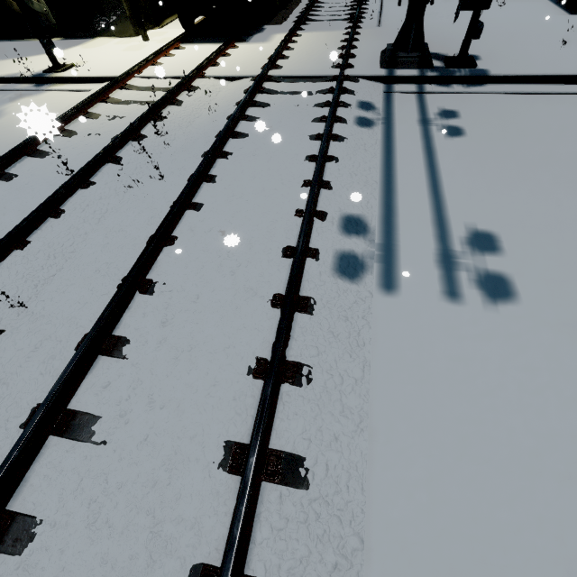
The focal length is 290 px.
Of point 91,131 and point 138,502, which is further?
point 91,131

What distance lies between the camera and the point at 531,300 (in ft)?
11.5

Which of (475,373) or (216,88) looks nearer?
(475,373)

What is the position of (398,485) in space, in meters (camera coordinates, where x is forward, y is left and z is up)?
(2.50, -0.96, -1.71)

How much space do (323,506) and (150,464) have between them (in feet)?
5.08

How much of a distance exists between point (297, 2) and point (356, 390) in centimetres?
1865

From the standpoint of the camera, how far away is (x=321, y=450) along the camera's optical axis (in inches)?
102

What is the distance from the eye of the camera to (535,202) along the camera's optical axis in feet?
14.9

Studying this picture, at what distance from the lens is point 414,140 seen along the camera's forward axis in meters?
5.92

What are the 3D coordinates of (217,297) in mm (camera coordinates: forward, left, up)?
(3633, 891, -119)

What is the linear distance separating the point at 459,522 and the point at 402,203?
412 cm

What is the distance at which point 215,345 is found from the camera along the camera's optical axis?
10.7 ft

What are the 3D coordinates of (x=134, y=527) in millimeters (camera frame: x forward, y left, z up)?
(2326, 1239, -1930)

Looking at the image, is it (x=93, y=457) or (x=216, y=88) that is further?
(x=216, y=88)

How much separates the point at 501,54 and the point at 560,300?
320 inches

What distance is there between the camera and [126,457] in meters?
2.62

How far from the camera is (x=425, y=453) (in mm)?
2633

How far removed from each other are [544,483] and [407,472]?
3.70ft

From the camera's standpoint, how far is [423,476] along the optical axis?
2.53m

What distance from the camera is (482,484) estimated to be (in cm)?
247

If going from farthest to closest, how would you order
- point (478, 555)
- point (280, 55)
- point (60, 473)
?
point (280, 55)
point (60, 473)
point (478, 555)

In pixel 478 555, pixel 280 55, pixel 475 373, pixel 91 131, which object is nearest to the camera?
pixel 478 555

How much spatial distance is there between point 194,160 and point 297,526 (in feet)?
19.1
